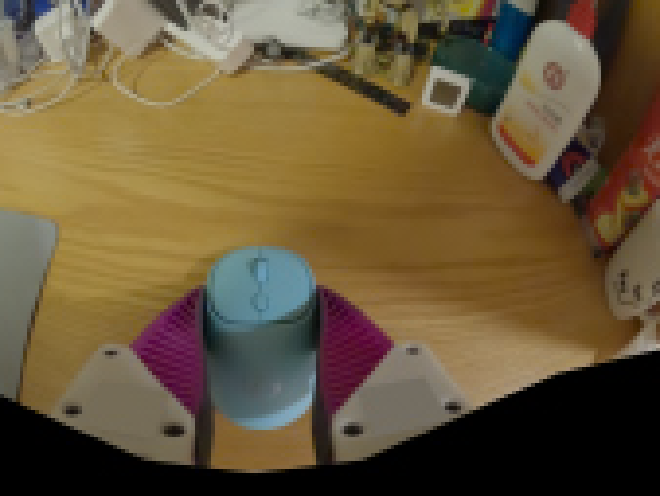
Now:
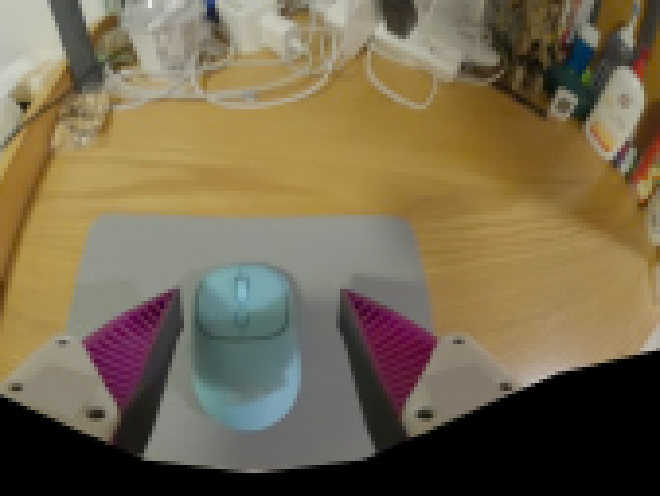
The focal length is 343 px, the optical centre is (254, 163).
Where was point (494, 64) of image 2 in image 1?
[329, 44]
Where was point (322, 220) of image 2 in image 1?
[1, 213]
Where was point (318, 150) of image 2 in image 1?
[35, 152]
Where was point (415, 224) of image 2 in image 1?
[64, 232]
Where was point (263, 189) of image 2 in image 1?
out of view
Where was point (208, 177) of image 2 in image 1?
out of view
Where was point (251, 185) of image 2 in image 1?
out of view
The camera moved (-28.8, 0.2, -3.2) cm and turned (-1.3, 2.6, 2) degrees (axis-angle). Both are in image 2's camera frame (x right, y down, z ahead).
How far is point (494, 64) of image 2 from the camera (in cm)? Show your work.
Match in image 1: (329, 44)
Lens distortion: too large to triangulate
Estimated depth ~ 39.8 cm
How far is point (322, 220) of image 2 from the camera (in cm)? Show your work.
Match in image 1: (1, 213)
Lens distortion: too large to triangulate
Estimated depth ~ 26.2 cm
